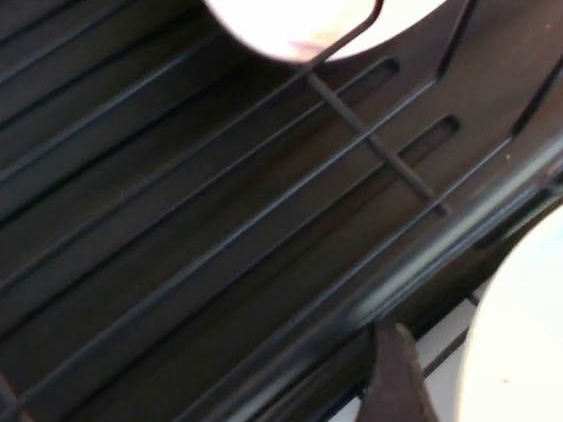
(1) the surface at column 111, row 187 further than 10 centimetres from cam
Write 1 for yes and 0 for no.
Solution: 1
